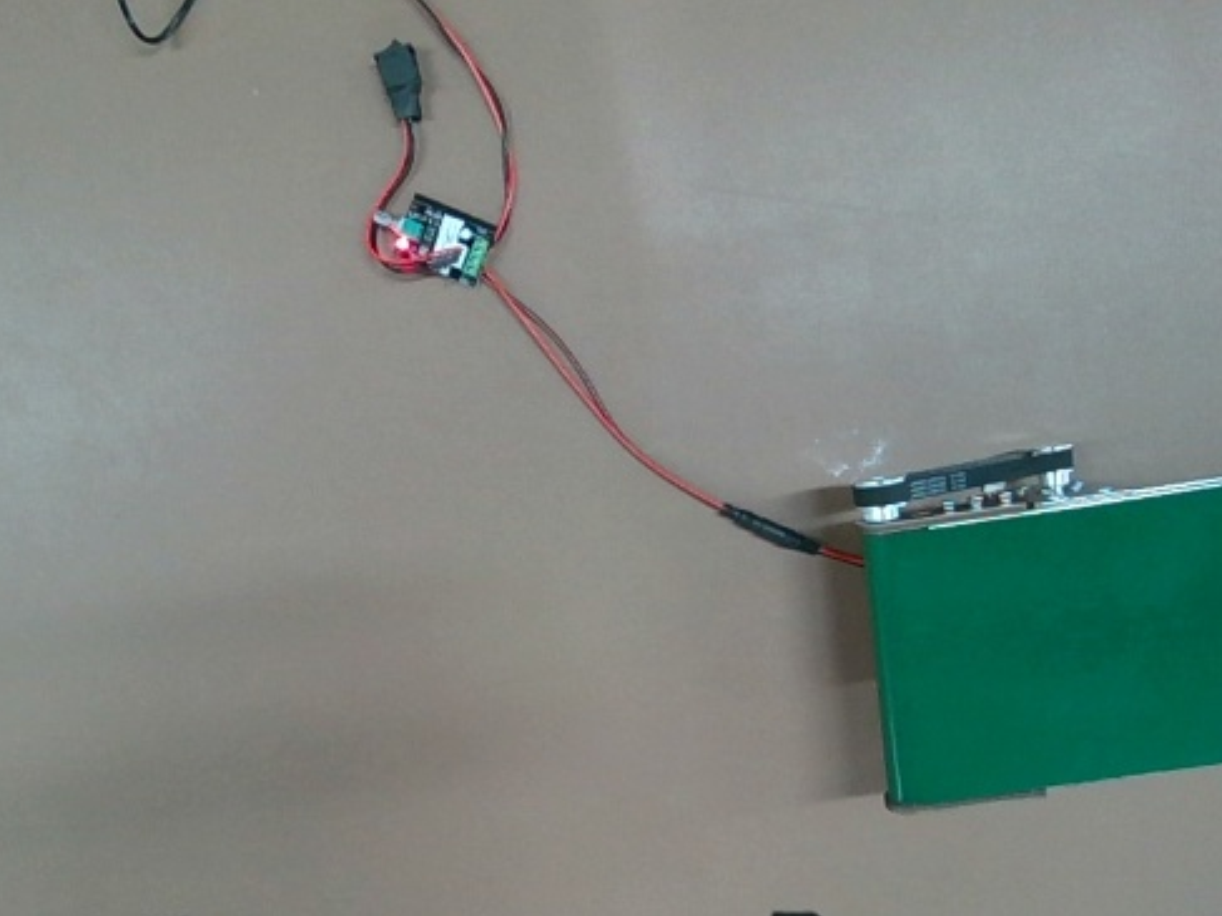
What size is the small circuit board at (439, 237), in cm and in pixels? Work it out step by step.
Physical size ≈ 4.9 cm
Edge pixels: (403, 221), (485, 258)
Size in the image = √((485 − 403)² + (258 − 221)²) = 90 px
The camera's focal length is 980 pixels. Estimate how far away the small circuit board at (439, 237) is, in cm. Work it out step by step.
Depth = focal length × physical size / size in the image = 980 × 4.9 / 90 = 53.4 cm
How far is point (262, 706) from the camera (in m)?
0.592
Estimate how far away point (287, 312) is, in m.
0.549
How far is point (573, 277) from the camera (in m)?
0.540
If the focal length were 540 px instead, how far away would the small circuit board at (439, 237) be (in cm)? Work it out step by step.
Depth = focal length × physical size / size in the image = 540 × 4.9 / 90 = 29.4 cm
